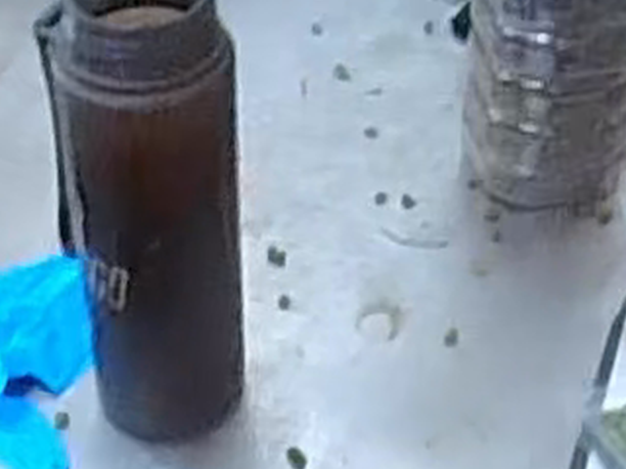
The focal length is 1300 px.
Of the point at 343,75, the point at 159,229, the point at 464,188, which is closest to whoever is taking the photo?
the point at 159,229

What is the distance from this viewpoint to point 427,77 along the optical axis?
2.337ft

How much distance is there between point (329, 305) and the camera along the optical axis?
59.5 centimetres

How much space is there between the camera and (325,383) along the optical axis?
1.850 feet

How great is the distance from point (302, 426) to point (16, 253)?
0.586ft

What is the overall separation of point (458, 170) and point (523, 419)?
156 mm

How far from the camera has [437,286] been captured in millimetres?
604

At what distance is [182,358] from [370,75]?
26.2 centimetres

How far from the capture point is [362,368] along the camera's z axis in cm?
57.1

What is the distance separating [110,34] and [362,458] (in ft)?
0.694

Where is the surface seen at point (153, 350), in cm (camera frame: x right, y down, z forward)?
(-6.2, 4.5, 50.4)

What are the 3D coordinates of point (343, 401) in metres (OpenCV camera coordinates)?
(0.013, 0.071, 0.557)

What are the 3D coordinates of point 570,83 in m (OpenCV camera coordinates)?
(0.115, -0.068, 0.591)

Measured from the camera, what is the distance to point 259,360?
0.571 m

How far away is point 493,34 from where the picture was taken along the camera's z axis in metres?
0.596

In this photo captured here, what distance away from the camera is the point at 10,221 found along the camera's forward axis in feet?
2.103

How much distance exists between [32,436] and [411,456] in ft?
0.511

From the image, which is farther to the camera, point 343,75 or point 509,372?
point 343,75

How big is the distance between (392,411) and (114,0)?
0.222 m

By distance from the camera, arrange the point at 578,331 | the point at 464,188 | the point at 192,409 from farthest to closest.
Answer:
the point at 464,188, the point at 578,331, the point at 192,409

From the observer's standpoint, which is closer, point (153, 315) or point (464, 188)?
point (153, 315)

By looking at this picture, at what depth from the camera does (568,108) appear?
59.9cm

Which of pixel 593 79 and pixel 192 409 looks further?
pixel 593 79
